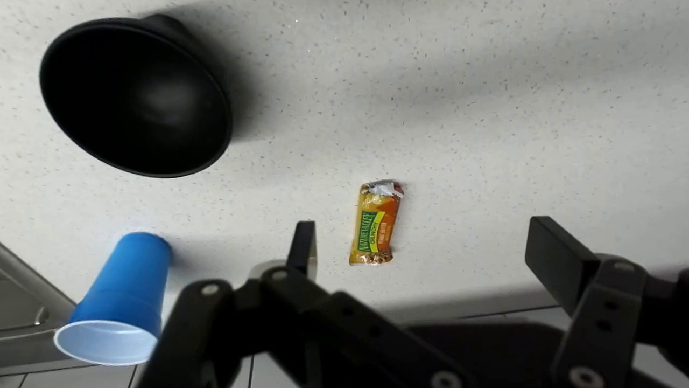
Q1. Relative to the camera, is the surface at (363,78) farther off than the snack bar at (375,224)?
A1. no

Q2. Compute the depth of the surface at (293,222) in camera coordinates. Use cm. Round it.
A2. 45 cm

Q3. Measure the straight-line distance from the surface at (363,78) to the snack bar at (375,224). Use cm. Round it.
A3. 16 cm

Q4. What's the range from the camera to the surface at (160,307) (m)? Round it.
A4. 0.42 m

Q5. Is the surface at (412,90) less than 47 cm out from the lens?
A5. yes

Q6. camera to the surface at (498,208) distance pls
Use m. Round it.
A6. 0.46 m

